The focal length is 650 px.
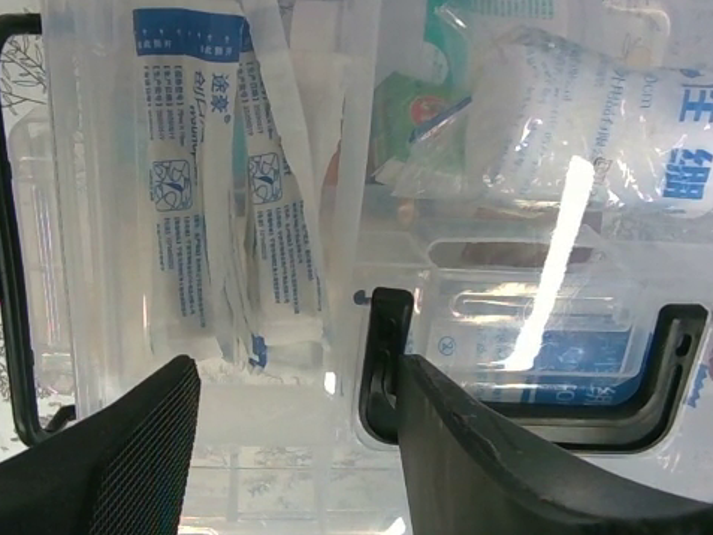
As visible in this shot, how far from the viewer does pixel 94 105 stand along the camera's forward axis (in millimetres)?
128

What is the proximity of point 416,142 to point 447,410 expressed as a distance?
0.06 metres

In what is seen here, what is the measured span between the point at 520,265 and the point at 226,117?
7.1 cm

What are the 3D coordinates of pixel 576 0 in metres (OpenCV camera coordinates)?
(0.043, -0.053, 0.133)

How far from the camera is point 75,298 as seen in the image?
0.462 ft

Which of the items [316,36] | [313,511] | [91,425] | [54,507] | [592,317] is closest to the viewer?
[54,507]

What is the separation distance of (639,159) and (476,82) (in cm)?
4.0

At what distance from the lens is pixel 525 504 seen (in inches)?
2.63

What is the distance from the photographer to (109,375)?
146mm

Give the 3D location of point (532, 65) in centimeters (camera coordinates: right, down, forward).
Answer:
(3.5, -4.0, 13.4)

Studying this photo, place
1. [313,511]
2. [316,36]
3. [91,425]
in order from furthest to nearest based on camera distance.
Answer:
[313,511], [316,36], [91,425]

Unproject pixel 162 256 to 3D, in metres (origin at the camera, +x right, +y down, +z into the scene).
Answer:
(-0.042, -0.002, 0.137)

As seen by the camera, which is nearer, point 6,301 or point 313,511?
point 6,301

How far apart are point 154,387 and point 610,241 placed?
0.10m

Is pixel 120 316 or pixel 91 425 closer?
pixel 91 425

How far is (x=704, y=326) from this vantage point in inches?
5.84

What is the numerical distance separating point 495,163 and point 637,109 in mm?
31

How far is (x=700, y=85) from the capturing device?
141 millimetres

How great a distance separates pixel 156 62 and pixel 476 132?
0.217 feet

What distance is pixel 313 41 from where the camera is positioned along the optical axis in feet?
0.42

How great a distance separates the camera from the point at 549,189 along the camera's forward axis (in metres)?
0.14

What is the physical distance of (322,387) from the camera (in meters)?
0.15

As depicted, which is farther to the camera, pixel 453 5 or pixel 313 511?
pixel 313 511
